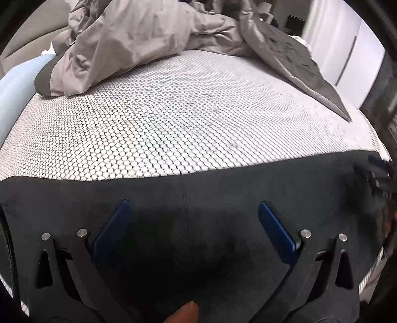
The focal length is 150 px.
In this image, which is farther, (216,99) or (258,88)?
(258,88)

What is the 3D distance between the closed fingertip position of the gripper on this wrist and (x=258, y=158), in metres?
0.140

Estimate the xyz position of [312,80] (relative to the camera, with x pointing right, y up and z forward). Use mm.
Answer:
(482, 310, 418)

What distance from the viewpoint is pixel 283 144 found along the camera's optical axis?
0.249 m

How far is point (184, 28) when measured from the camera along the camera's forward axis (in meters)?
0.332

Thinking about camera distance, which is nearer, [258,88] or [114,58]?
[114,58]

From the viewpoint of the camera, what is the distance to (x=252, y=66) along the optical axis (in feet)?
1.564

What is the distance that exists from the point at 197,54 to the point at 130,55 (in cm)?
31.0

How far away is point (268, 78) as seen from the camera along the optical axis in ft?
1.419

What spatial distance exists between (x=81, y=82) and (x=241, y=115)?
0.370m

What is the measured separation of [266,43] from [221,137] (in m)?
0.472

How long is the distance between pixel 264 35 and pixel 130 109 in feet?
1.781

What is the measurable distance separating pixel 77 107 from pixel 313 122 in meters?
0.601

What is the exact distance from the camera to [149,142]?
220 mm

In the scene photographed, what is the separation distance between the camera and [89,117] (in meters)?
0.239

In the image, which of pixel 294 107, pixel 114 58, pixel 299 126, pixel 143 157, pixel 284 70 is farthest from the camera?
pixel 284 70

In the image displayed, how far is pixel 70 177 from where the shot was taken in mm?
166

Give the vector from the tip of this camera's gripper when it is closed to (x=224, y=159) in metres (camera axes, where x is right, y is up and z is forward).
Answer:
(0.043, 0.031, 0.086)

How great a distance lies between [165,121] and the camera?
24.9cm

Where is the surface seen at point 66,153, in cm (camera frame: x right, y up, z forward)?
(-21.4, 0.6, 18.8)

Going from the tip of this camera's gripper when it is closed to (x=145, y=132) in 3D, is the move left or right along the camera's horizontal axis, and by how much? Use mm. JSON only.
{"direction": "left", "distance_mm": 78}

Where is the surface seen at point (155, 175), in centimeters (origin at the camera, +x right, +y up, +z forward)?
(-5.0, -2.4, 19.0)

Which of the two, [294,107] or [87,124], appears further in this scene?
[294,107]

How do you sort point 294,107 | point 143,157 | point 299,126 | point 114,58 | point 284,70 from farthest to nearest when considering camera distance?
point 284,70 > point 294,107 > point 299,126 > point 114,58 > point 143,157

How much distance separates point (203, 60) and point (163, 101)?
0.280 metres

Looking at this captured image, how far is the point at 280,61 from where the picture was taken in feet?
1.318
